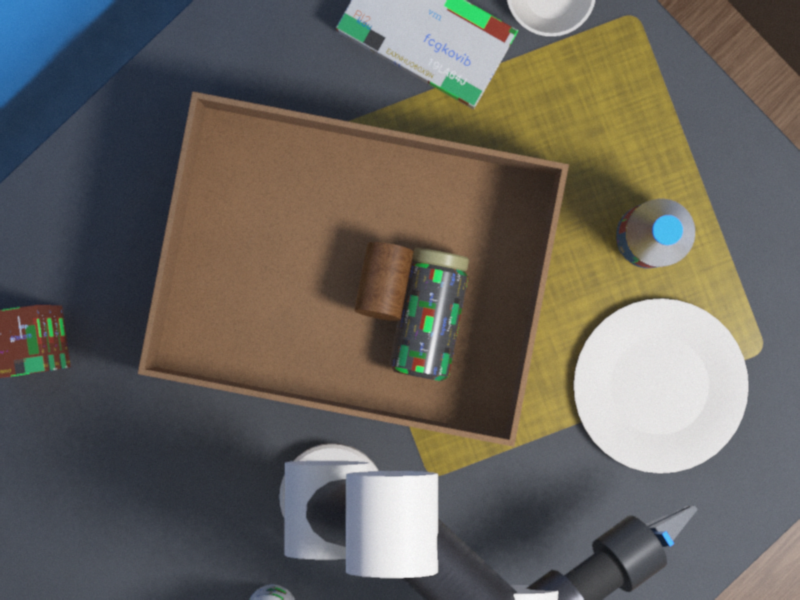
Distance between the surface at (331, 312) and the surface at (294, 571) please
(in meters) 0.29 m
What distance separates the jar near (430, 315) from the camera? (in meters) 2.61 m
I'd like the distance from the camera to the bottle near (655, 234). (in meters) 2.46 m
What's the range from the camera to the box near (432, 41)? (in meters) 2.64 m
